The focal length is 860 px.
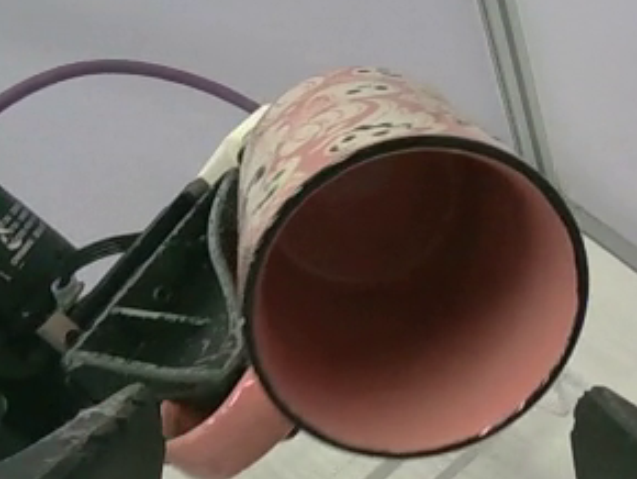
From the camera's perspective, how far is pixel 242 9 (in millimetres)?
840

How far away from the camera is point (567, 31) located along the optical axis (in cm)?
80.4

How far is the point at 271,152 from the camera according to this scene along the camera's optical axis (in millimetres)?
243

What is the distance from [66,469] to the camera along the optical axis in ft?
0.339

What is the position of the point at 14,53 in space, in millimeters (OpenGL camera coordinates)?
(-270, 164, -795)

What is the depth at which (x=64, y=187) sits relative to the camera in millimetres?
859

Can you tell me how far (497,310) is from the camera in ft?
0.770

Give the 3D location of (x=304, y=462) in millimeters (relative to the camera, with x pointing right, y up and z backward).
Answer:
(-12, -199, -755)

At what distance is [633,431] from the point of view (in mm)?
113

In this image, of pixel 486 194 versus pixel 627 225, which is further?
pixel 627 225

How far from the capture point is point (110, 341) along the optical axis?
287mm

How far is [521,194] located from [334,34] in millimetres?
691

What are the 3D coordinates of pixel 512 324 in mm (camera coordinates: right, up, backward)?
(53, -23, -227)

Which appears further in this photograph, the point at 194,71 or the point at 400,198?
the point at 194,71

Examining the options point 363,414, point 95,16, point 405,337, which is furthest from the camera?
point 95,16

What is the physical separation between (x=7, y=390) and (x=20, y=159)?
49.2 cm

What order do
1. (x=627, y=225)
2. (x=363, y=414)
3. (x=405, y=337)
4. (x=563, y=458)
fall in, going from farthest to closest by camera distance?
(x=627, y=225) → (x=563, y=458) → (x=405, y=337) → (x=363, y=414)

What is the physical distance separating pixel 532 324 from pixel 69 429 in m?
0.135

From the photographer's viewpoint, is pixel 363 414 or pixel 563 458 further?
pixel 563 458

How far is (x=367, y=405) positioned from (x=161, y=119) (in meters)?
0.673

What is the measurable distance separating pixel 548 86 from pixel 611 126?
0.115m

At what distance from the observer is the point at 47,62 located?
0.806 m
